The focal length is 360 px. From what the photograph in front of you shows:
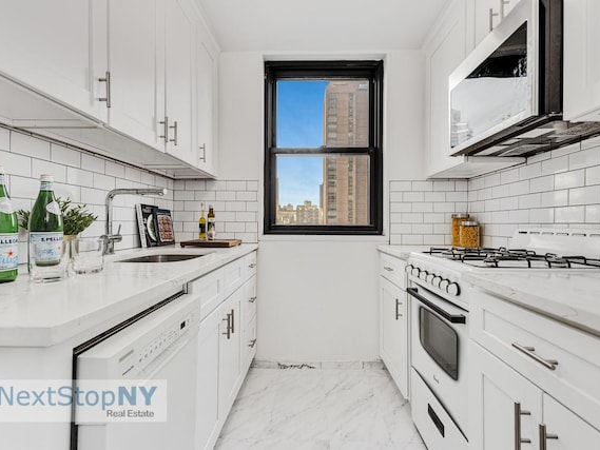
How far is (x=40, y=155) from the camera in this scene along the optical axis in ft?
4.63

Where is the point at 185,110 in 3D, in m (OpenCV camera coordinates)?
(-0.66, -0.66, 2.05)

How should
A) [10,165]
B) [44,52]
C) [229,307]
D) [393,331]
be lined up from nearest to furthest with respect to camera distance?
[44,52]
[10,165]
[229,307]
[393,331]

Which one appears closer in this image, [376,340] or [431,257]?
[431,257]

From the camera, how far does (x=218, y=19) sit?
7.69 feet

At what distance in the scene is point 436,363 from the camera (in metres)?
1.59

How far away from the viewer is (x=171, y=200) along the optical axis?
2774 mm

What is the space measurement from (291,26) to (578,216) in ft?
6.62

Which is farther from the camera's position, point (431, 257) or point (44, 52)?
point (431, 257)

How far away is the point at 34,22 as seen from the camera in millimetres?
926

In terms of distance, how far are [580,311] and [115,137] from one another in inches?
62.8

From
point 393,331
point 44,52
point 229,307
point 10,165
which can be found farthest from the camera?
point 393,331

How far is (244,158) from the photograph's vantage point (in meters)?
2.79

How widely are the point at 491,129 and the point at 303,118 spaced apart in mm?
1717

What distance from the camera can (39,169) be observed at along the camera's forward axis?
140 centimetres

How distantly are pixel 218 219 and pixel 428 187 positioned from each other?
1642 mm

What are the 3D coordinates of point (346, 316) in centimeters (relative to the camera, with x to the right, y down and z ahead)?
(36, 70, 274)

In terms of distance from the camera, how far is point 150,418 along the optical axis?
0.79 m

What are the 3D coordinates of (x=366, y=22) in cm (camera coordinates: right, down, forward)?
(44, -134, 237)

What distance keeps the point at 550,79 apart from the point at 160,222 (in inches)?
89.2

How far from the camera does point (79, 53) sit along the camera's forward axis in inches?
43.8

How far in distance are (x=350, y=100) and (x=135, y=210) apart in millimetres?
1885
